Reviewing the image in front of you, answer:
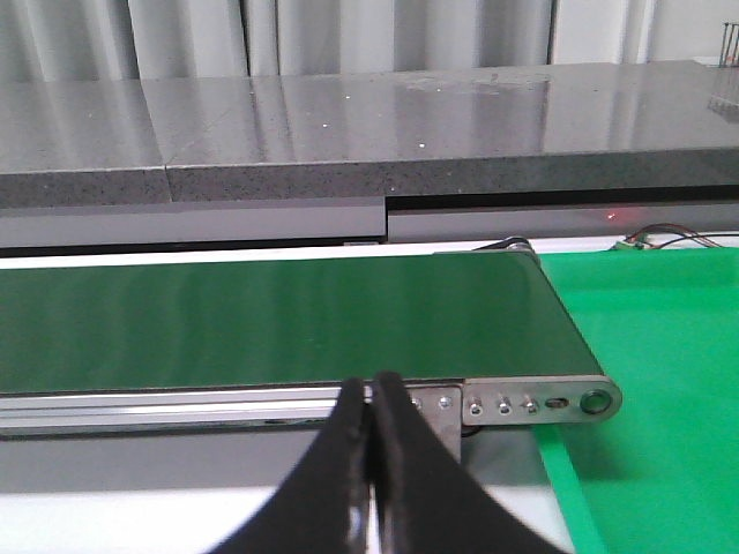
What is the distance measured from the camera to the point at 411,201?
24.11 inches

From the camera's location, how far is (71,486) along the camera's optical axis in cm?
33.3

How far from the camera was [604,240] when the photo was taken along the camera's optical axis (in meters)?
0.600

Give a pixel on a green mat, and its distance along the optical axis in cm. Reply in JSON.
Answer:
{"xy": [658, 369], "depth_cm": 39.9}

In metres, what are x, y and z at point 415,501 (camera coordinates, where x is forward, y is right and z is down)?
(0.071, 0.006, 0.029)

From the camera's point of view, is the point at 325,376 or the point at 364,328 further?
the point at 364,328

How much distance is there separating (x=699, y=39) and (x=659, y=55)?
0.241ft

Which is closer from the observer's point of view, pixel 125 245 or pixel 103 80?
pixel 125 245

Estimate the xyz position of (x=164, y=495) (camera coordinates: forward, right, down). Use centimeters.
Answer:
(32.4, -11.4, 13.1)

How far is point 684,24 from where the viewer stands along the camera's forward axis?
3.505 feet

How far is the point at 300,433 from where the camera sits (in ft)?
1.194

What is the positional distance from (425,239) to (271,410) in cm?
36.0

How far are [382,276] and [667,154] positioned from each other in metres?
0.344

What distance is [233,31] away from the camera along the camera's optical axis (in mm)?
1137

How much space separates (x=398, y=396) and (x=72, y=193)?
0.581m

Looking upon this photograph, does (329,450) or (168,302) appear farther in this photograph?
(168,302)

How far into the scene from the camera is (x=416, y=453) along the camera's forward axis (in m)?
0.082

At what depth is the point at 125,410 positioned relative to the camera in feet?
0.986
